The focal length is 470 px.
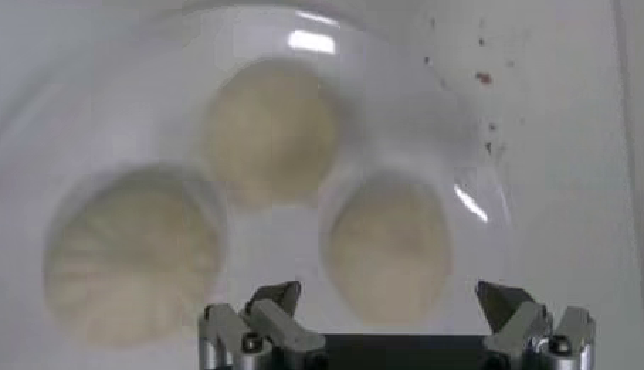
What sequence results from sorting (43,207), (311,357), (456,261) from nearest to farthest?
(311,357), (43,207), (456,261)

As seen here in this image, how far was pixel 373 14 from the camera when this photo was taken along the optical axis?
0.957ft

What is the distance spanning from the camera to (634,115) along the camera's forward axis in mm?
336

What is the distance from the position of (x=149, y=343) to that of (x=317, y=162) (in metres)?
0.137

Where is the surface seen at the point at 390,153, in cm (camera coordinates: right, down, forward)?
(4.4, -2.0, 29.3)

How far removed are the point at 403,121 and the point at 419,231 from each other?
0.237 feet

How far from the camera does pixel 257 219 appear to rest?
0.910 ft

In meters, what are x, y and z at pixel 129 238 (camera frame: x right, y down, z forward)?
(-0.103, 0.029, 0.262)

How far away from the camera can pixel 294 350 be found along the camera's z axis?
0.148 meters

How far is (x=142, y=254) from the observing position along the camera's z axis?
0.866ft

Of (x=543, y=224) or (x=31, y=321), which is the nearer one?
(x=31, y=321)

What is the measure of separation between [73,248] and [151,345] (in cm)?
6.6

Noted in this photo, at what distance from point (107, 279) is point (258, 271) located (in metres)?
0.080

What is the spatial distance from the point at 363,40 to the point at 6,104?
19.6cm

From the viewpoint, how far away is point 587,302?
0.323m

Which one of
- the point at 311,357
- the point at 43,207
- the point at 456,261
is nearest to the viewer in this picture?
the point at 311,357

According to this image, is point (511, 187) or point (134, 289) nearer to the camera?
point (134, 289)

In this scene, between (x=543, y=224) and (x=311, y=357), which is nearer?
(x=311, y=357)

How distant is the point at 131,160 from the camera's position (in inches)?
10.33

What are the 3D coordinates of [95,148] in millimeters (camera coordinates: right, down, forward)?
(-118, -20, 257)

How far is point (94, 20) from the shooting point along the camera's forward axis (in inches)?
10.32

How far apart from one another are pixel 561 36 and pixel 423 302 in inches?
8.54

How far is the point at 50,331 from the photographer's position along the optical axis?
254 mm
